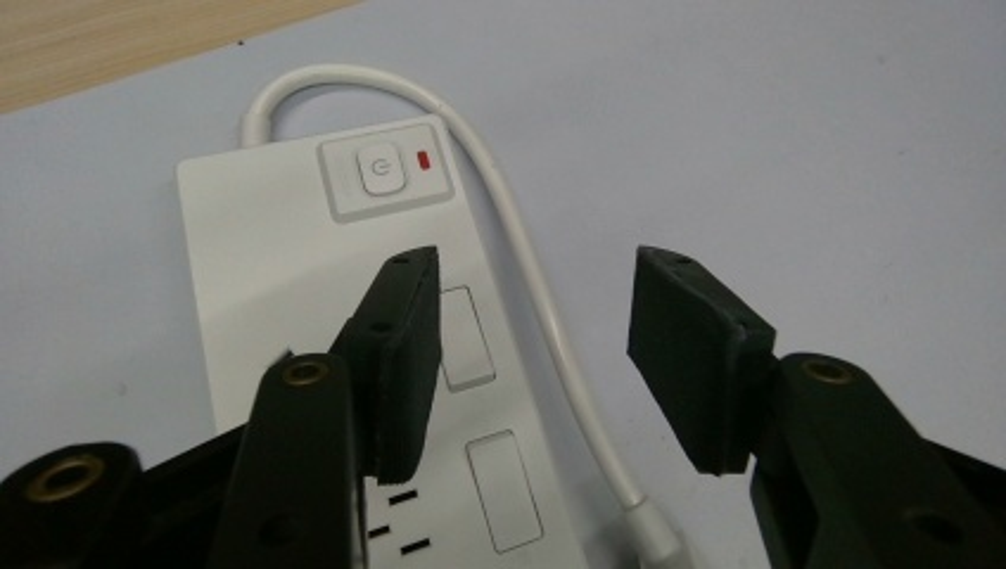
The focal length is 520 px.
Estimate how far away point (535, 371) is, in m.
0.172
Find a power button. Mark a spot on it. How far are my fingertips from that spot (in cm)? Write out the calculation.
Where the fingertips would meet: at (549, 294), depth ≈ 11.2 cm
Power button: at (378, 160), depth ≈ 16.3 cm
Ahead = object depth - fingertip depth = 16.3 - 11.2 = 5.1 cm
Right of the fingertips ≈ -4.9 cm
Down from the fingertips ≈ -4.1 cm
Straight-line distance = √(ahead² + right² + down²) = √(5.1² + (-4.9)² + (-4.1)²) = 8.2 cm
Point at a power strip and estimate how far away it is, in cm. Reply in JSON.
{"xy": [304, 207], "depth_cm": 15.7}
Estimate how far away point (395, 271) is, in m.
0.097
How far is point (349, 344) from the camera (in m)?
0.077
